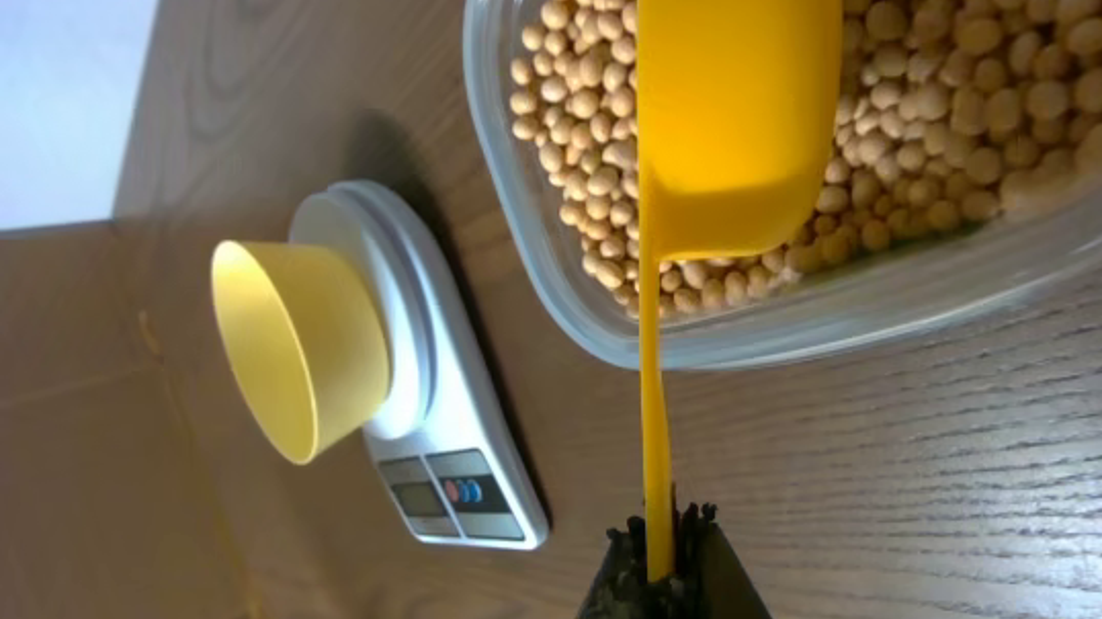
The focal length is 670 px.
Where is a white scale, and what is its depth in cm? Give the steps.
Location: (439, 439)
Opposite edges: (341, 184), (480, 545)
Apparent size = sqrt((480 - 341)**2 + (545 - 184)**2) = 387 px
True size ~ 21.3 cm
Depth = focal length * true size / apparent size = 670 * 21.3 / 387 = 36.9 cm
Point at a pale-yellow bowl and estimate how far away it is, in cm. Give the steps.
Location: (293, 304)
Opposite edges: (266, 245), (342, 436)
Apparent size = sqrt((342 - 266)**2 + (436 - 245)**2) = 206 px
True size ~ 9.8 cm
Depth = focal length * true size / apparent size = 670 * 9.8 / 206 = 31.9 cm
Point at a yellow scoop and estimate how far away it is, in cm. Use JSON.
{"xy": [740, 48], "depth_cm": 10.1}
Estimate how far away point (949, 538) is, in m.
0.202
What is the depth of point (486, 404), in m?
0.336
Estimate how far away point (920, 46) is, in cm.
12.9
